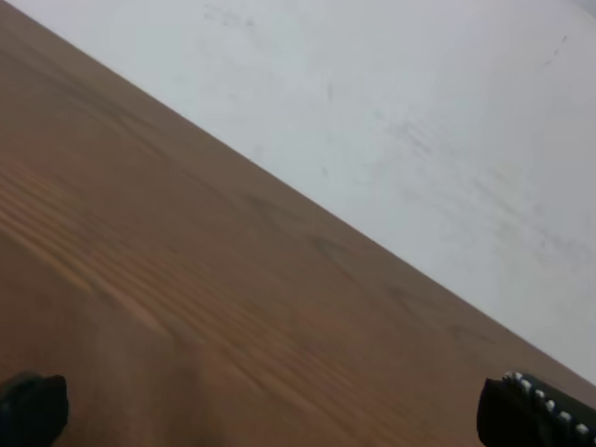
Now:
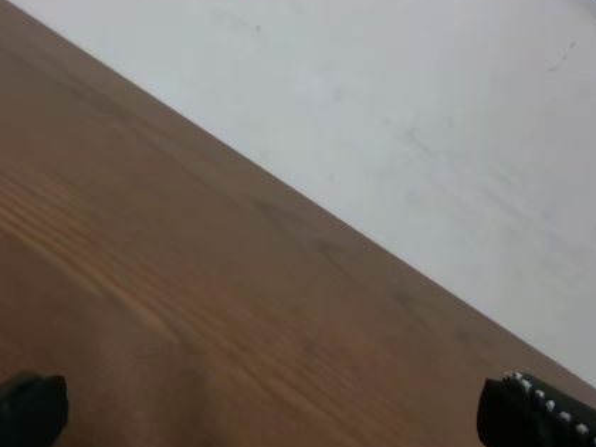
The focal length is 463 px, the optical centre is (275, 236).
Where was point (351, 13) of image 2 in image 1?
[343, 9]
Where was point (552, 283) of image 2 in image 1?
[546, 278]
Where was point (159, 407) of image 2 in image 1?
[152, 405]
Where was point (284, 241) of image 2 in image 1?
[278, 238]
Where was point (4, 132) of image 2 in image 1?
out of view
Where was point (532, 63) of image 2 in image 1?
[525, 58]
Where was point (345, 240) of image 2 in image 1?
[339, 237]
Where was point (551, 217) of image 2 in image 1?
[544, 213]
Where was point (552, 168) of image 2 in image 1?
[545, 163]
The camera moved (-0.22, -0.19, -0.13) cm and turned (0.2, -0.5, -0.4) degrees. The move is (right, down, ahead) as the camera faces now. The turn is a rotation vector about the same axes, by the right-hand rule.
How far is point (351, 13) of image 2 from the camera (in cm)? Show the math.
In image 1: (343, 9)
Lens distortion: small
With the camera's turn undone = (343, 9) rotated by (-0.2, 0.5, 0.4) degrees = (349, 11)
Shift in x = 349 − 351 = -2 px, too small to triangulate
Depth ≈ 53.0 cm
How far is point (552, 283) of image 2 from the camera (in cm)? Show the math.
In image 1: (546, 278)
Lens distortion: small
With the camera's turn undone = (546, 278) rotated by (-0.2, 0.5, 0.4) degrees = (551, 282)
Shift in x = 551 − 552 = -1 px, too small to triangulate
Depth ≈ 63.2 cm
